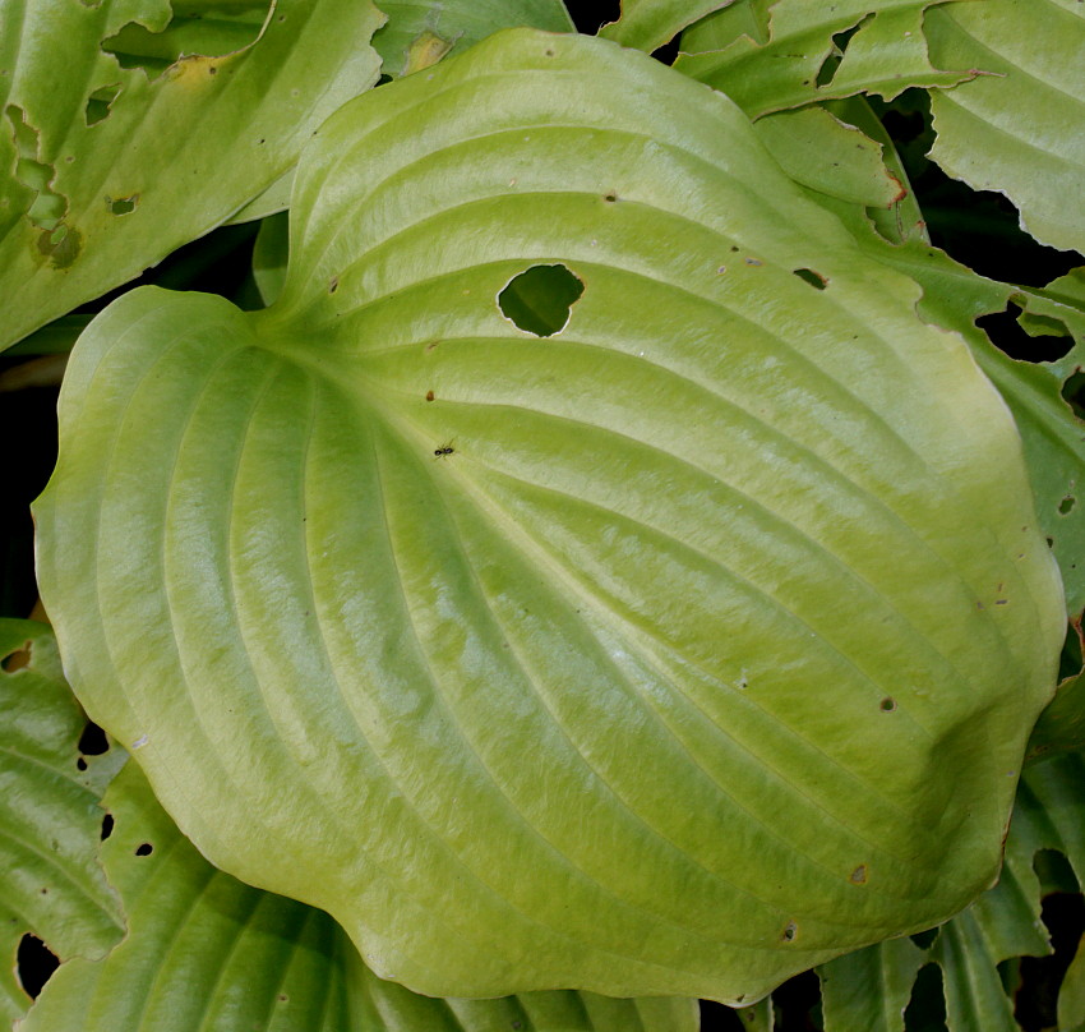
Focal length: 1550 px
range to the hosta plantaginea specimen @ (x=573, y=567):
0.361 metres
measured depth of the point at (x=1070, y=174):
0.436 metres
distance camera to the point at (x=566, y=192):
0.377 metres
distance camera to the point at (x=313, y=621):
0.359 metres
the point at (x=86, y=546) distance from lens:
0.371 metres
